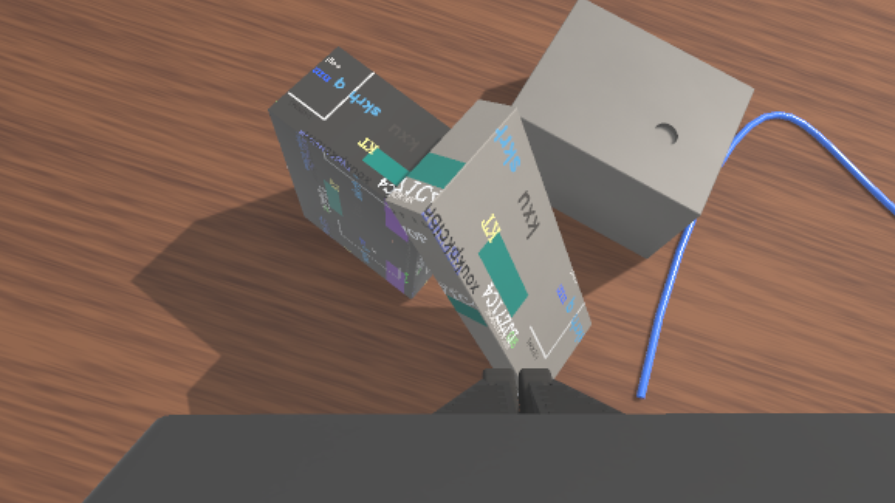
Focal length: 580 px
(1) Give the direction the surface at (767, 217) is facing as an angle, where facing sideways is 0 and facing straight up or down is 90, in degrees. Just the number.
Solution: 90
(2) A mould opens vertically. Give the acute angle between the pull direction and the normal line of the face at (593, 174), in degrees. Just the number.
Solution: 90
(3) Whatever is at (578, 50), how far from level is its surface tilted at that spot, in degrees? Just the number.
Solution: 0
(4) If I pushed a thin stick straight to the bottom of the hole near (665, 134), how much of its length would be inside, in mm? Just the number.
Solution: 4
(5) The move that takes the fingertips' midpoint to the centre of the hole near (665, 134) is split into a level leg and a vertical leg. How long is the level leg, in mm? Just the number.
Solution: 226
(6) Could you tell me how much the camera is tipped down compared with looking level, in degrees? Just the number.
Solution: 69
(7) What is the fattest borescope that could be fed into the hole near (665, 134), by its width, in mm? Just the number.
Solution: 16
